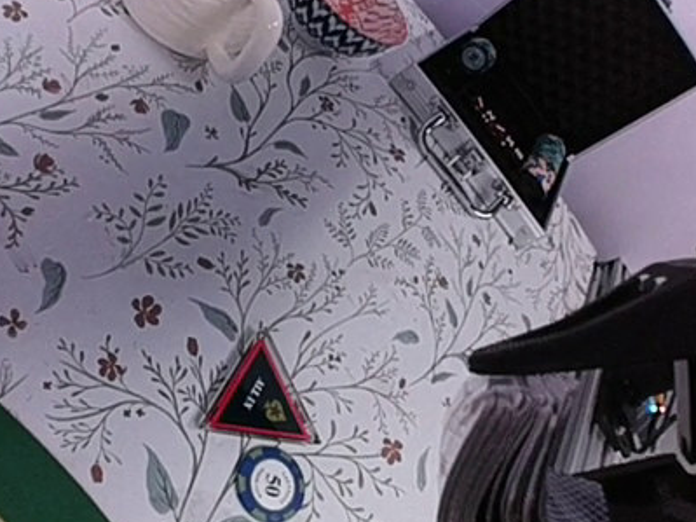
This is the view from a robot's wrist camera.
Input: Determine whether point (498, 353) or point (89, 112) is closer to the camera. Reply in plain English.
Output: I'd say point (498, 353).
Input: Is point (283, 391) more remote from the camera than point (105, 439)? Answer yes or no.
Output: yes
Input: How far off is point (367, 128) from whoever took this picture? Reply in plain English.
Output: Point (367, 128) sits about 47.7 cm away.
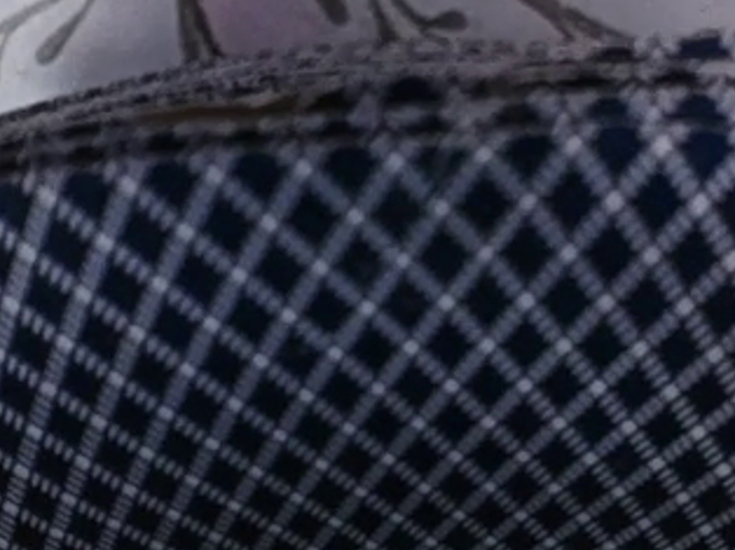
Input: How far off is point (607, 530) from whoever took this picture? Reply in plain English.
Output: Point (607, 530) sits about 4.8 cm away.
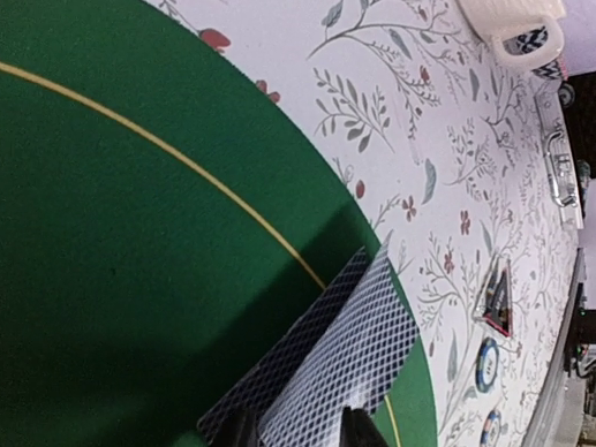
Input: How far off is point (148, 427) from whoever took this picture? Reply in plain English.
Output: Point (148, 427) sits about 8.9 cm away.
